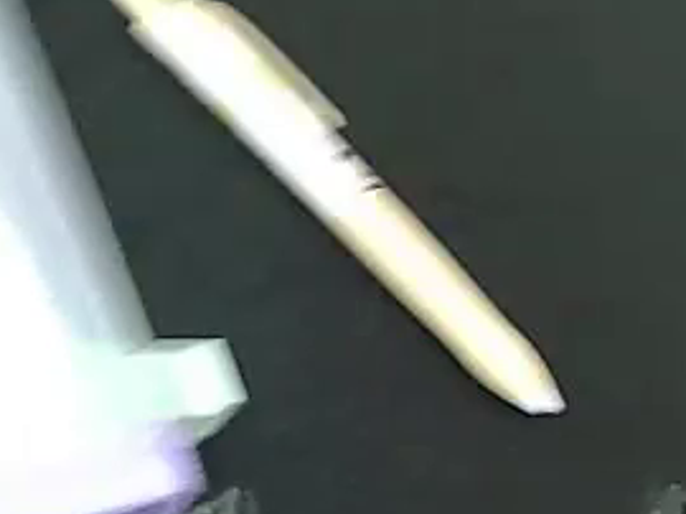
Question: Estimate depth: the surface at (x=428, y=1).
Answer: 34.9 centimetres.

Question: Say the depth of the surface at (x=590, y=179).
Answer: 34.4 centimetres.

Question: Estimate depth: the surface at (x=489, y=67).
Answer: 34.7 centimetres.

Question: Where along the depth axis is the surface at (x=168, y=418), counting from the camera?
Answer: 26.0 centimetres.

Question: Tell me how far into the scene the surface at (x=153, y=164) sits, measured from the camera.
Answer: 28.5 centimetres.

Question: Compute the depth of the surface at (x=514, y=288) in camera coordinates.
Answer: 31.3 centimetres.

